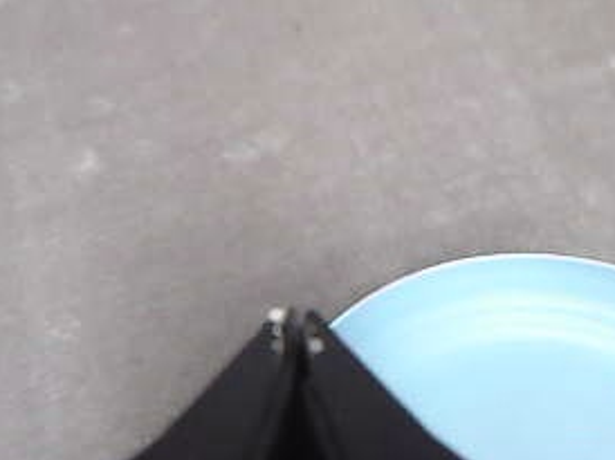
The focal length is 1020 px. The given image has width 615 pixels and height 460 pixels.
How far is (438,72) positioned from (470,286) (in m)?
0.147

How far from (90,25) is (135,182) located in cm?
11.9

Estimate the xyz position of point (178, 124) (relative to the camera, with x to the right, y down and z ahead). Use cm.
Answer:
(-6.2, -5.1, 48.8)

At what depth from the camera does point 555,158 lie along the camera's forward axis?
0.464m

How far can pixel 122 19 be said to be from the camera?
1.770 ft

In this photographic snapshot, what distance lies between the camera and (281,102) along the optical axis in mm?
494

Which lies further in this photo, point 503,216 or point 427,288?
point 503,216

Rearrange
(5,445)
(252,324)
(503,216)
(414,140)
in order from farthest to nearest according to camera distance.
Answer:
(414,140)
(503,216)
(252,324)
(5,445)

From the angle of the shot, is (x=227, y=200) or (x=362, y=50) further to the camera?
(x=362, y=50)

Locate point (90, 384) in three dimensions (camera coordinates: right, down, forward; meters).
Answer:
(-0.083, 0.059, 0.398)

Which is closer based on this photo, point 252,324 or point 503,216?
point 252,324

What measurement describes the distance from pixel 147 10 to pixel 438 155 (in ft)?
0.613

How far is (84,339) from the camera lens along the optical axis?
411 mm

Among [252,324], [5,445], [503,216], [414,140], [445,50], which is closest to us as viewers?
[5,445]

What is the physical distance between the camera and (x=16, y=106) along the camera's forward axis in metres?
0.499

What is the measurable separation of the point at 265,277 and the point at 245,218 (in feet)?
0.109

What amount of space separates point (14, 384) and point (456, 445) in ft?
0.555

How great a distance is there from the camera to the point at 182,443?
9.6 centimetres

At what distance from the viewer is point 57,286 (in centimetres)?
43.0

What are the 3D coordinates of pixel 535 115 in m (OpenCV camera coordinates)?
(0.108, -0.054, 0.481)

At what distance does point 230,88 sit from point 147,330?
0.472 feet

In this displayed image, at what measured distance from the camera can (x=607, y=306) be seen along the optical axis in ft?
1.286

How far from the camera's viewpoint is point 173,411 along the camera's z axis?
390mm
